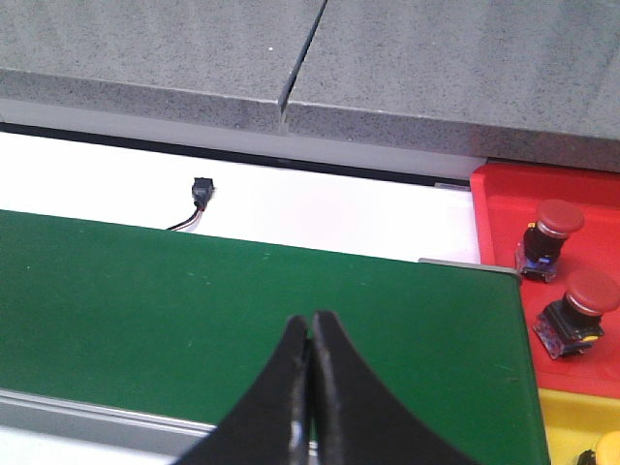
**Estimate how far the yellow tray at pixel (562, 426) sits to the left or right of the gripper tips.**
Around 18.5 centimetres to the right.

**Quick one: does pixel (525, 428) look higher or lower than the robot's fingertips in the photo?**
Pixel (525, 428) is lower in the photo.

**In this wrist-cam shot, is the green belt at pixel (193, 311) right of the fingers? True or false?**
false

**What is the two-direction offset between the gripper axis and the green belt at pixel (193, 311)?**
Go 8.7 centimetres to the left and 11.1 centimetres down.

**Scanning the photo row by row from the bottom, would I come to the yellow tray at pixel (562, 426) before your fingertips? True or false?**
True.

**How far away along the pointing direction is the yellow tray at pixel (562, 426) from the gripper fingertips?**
18.4 centimetres along the approach axis.

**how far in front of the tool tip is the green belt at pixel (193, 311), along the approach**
About 20.2 centimetres, forward only.

